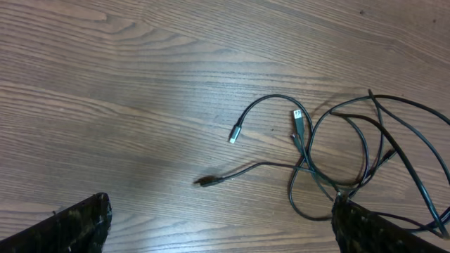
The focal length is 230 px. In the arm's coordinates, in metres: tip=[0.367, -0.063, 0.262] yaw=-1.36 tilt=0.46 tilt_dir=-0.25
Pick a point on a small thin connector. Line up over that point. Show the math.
Small thin connector: pixel (209, 180)
Going straight down, the gripper lands at: (187, 140)
Error right in the image ≈ 0.037 m
Error up in the image ≈ -0.066 m
Image right, in the arm's axes = (cos(yaw), sin(yaw)) = (cos(-1.36), sin(-1.36)) = (0.209, -0.978)
Image up, in the arm's axes = (-sin(yaw), cos(yaw)) = (0.978, 0.209)
Move = error right × image right + error up × image up = 0.037 × (0.209, -0.978) + (-0.066) × (0.978, 0.209) = (-0.057, -0.050) m
Target = tip + move = (0.367, -0.063) + (-0.057, -0.050) = (0.310, -0.113) m
Distance to move = √((-0.057)² + (-0.050)²) = 0.076 m
Lined up before moving (within 0.02 m)? 0.076 ≥ 0.02, so no
